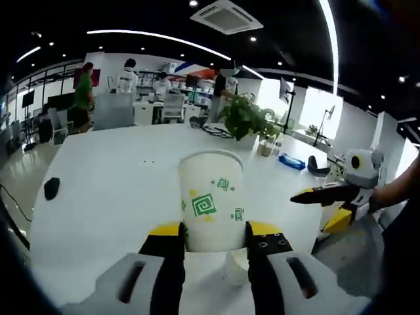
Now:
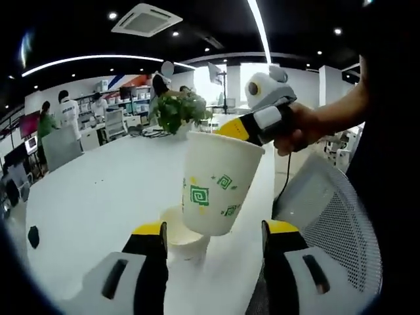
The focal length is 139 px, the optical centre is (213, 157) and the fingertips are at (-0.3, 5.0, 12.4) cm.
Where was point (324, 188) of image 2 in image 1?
[362, 243]
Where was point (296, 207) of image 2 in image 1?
[333, 252]
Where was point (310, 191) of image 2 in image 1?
[350, 242]
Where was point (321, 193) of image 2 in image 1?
[358, 246]
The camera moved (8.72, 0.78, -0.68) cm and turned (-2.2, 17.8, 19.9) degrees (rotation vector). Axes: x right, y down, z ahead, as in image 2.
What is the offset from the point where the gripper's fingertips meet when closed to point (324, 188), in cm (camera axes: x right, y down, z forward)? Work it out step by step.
Match in image 1: (362, 243)
Lens distortion: too large to triangulate
Estimated depth ~ 21.4 cm
Right of the camera ~ 23.1 cm
Down from the camera ~ 6.5 cm
Offset = (right, down, depth) - fingertips = (23.1, 6.5, 21.4) - (-0.3, 5.0, 12.4) = (23.4, 1.5, 9.0) cm
Between the fingers? no
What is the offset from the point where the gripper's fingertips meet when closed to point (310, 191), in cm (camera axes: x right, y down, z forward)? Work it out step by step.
Match in image 1: (350, 242)
Lens distortion: too large to triangulate
Estimated depth ~ 25.5 cm
Right of the camera ~ 22.4 cm
Down from the camera ~ 8.0 cm
Offset = (right, down, depth) - fingertips = (22.4, 8.0, 25.5) - (-0.3, 5.0, 12.4) = (22.7, 3.0, 13.1) cm
Between the fingers? no
